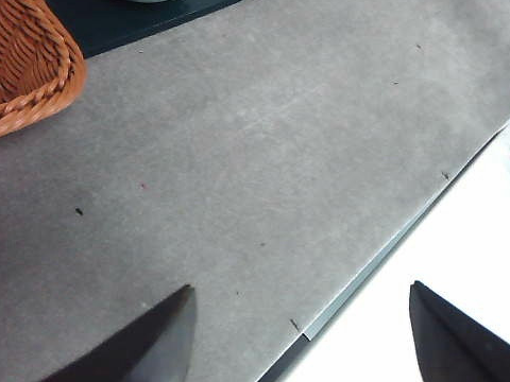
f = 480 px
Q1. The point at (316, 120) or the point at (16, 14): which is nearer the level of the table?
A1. The point at (316, 120).

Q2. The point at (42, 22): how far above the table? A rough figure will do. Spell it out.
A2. Six centimetres.

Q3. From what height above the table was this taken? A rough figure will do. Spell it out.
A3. Thirty-one centimetres.

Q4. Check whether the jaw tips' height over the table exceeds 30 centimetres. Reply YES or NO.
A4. NO.

